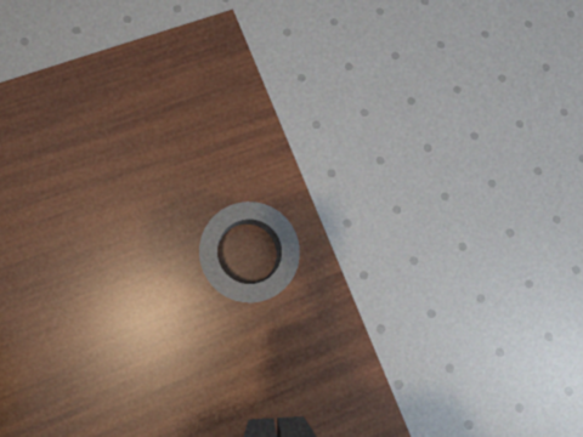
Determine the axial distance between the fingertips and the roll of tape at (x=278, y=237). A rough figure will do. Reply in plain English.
I'd say 11 cm.
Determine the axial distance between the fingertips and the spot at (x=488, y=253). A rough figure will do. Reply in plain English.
I'd say 12 cm.
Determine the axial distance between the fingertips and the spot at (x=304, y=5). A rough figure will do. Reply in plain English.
I'd say 20 cm.
